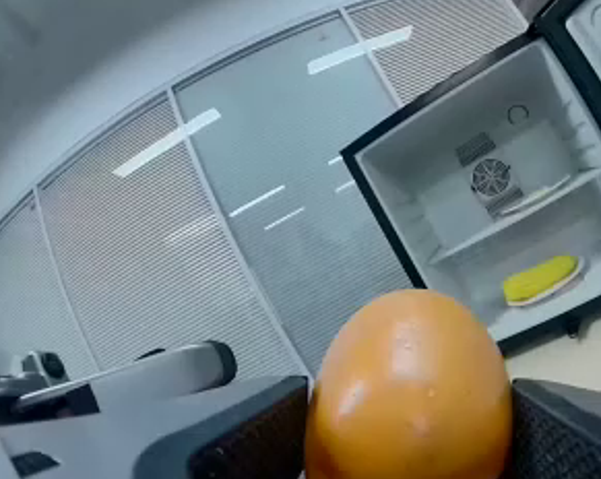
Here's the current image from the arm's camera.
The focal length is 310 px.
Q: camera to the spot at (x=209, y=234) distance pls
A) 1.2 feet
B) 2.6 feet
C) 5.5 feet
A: C) 5.5 feet
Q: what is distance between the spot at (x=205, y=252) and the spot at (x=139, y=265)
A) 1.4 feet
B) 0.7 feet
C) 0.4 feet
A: A) 1.4 feet
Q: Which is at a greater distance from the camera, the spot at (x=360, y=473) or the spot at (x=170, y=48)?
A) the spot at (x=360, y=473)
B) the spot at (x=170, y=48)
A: B) the spot at (x=170, y=48)
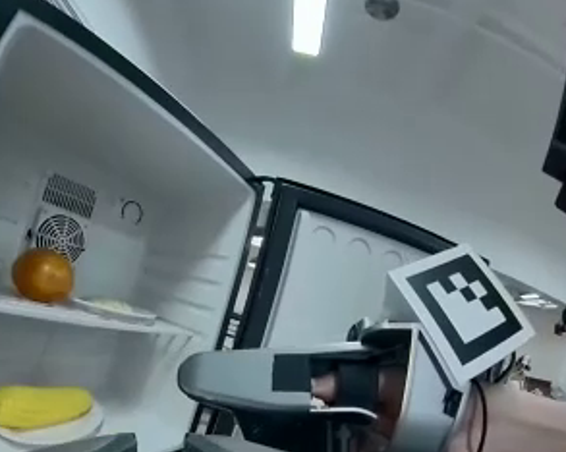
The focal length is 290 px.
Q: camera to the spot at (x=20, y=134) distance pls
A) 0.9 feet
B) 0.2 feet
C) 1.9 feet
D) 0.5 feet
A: A) 0.9 feet
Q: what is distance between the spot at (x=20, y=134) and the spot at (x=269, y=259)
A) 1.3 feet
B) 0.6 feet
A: A) 1.3 feet
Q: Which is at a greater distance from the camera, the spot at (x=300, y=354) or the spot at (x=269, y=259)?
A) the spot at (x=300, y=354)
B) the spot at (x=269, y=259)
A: B) the spot at (x=269, y=259)
